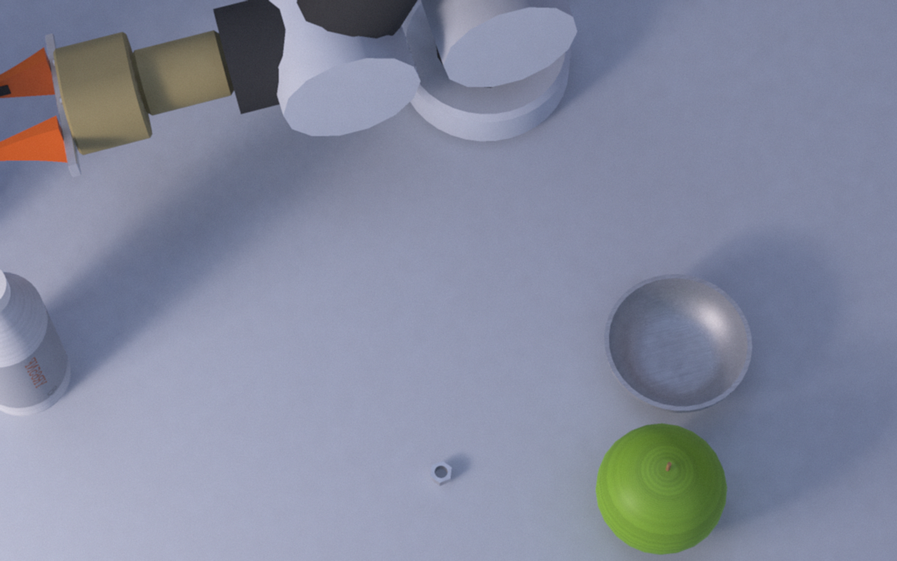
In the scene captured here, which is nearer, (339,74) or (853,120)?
(339,74)

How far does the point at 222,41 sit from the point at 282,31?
38mm

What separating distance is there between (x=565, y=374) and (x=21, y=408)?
353 millimetres

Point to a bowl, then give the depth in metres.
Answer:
[678,343], 1.284 metres

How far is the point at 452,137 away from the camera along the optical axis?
135.1cm

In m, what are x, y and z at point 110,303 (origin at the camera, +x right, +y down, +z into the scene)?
(-0.226, 0.015, 1.298)

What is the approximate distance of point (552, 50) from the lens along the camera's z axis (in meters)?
1.276

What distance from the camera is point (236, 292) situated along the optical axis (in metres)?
1.302

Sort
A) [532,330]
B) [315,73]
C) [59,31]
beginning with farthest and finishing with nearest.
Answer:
[59,31]
[532,330]
[315,73]

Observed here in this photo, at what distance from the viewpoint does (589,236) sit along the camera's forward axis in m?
1.320

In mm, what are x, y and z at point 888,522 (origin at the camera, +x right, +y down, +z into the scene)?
(280, 154, 1238)

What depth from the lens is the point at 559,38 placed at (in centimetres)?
126.5

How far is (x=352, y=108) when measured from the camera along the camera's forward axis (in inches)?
49.36

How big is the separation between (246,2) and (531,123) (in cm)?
22.1

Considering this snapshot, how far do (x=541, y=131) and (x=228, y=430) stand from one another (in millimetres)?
303

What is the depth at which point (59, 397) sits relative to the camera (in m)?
1.267

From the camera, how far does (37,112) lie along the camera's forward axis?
4.453 feet

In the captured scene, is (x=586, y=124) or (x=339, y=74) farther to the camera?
(x=586, y=124)
